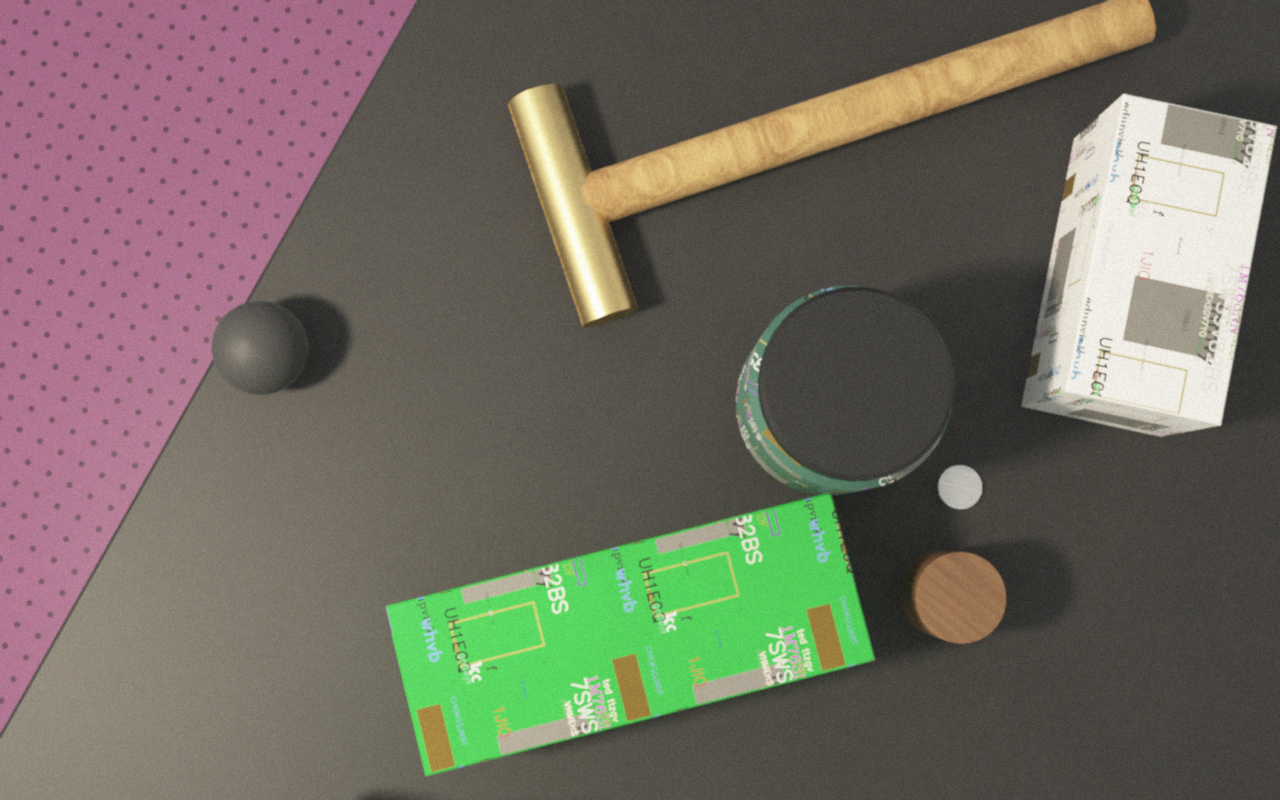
How far into the scene is the spot at <751, 661>, counting from the camera? Use a full sentence.
The spot at <751, 661> is at a depth of 64.2 cm.
What distance is the jar located at <845, 391> from the camera at? Use a full sentence.
The distance from the camera to the jar located at <845, 391> is 61.5 cm.
Along the viewing direction, how far away is the cylinder located at <952, 596>? Use a full sentence.
The depth of the cylinder located at <952, 596> is 67.0 cm.
Distance of the cylinder located at <952, 596> relative to the ball located at <259, 347>? Use a full sentence.
The actual distance between the ball located at <259, 347> and the cylinder located at <952, 596> is close to 32.3 cm.
Please estimate how far the hammer located at <778, 137> lies from the spot at <971, 10>. Use a full sentence.
Measured in 3D, the distance from the hammer located at <778, 137> to the spot at <971, 10> is 12.0 cm.
